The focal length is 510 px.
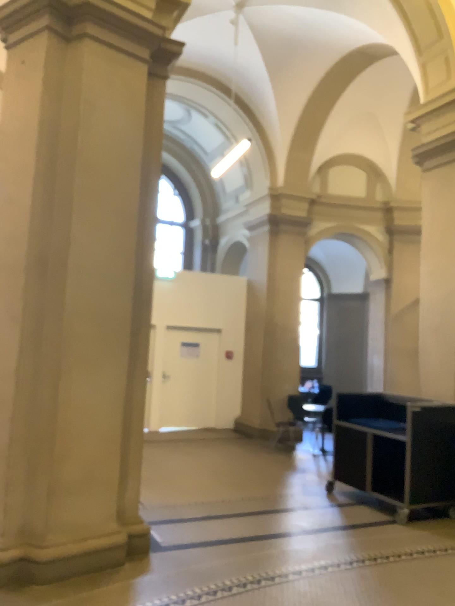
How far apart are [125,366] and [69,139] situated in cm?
177

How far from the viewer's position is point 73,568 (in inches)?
140

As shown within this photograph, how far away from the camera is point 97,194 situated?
391 centimetres

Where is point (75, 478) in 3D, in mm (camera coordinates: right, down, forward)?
(-1092, 1318, 3705)

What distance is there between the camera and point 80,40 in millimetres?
3875

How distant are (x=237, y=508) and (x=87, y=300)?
260cm

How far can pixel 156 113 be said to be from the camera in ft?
14.3

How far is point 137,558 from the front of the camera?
3.85 metres

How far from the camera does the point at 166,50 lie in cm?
436

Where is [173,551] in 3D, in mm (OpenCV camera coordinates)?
(-420, 2002, 4008)

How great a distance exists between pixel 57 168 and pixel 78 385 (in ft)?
5.30

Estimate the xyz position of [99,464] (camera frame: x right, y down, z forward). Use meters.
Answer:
(-0.95, 1.26, 3.84)

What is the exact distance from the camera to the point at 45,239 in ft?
12.4

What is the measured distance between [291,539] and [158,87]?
4059mm

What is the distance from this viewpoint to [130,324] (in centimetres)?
401

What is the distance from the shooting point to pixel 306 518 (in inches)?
192

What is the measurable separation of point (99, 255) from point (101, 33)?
1.71m

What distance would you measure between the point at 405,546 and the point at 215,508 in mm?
1723
